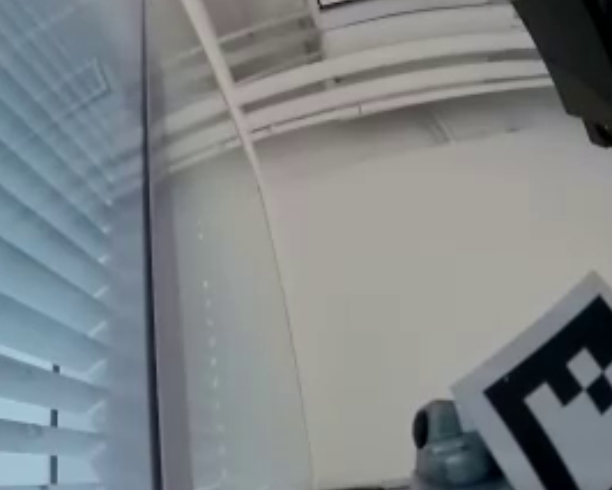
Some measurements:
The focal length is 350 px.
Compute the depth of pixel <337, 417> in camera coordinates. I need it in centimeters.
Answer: Around 144.9 centimeters
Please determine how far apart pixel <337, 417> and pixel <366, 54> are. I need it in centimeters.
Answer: Around 174.1 centimeters
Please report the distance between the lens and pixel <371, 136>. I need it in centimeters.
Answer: Around 233.7 centimeters
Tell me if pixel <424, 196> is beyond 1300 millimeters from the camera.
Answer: Yes
